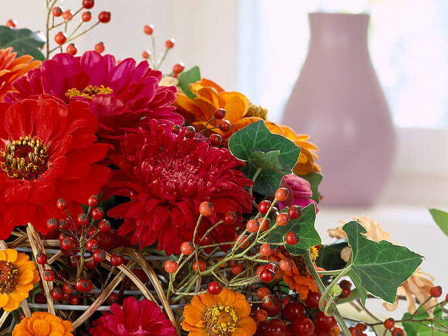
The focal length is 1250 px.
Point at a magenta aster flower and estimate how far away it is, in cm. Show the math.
Position in the image: (103, 90)
Opposite edges: (18, 79), (174, 106)
Apparent span = √((174 − 18)² + (106 − 79)²) = 158 px
Real span ≈ 10.0 cm
Depth = focal length × real span / apparent span = 1250 × 10.0 / 158 = 79.1 cm
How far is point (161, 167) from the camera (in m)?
0.74
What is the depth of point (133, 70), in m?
0.79
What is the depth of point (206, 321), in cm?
75.2
